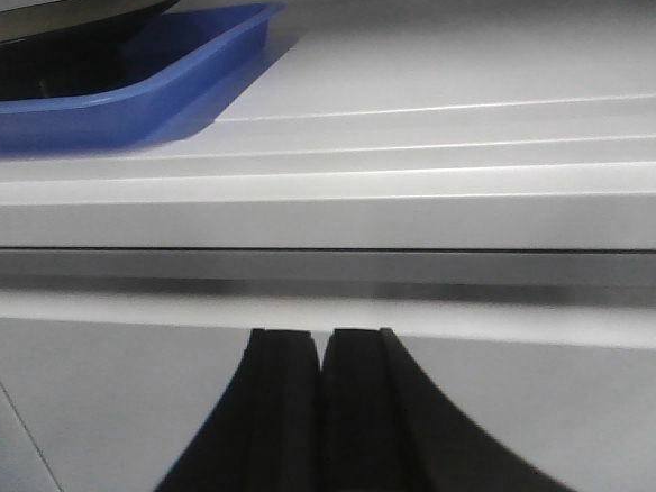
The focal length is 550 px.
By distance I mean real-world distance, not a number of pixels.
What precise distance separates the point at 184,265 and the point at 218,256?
0.65 inches

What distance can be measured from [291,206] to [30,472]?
0.275 m

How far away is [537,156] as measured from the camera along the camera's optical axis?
0.209 metres

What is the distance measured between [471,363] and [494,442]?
0.544 feet

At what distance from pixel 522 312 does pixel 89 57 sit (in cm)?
31.0

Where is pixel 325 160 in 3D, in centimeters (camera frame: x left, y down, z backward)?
(0.1, -3.6, -22.7)

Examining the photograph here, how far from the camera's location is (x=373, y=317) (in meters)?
0.238

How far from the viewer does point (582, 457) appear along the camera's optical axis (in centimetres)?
25.2

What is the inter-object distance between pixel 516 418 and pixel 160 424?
7.03 inches

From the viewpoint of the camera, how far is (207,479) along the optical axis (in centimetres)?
7.0

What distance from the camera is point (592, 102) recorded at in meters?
0.250

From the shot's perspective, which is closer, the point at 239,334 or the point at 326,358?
the point at 326,358

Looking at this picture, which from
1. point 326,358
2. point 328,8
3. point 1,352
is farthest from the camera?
point 328,8

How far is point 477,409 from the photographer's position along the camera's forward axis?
249mm

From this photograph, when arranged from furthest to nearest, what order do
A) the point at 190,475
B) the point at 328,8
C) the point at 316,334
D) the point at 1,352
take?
the point at 328,8 → the point at 1,352 → the point at 316,334 → the point at 190,475

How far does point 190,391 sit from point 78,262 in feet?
0.275

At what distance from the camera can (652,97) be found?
0.805 ft

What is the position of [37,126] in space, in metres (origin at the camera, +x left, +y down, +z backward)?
(0.128, -0.053, -0.244)

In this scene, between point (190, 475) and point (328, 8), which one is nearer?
point (190, 475)

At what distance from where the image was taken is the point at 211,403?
11.08 inches

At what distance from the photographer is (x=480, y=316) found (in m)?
0.229

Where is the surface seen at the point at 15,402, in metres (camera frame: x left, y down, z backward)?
(0.176, 0.088, -0.318)

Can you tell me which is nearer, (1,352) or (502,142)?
(502,142)
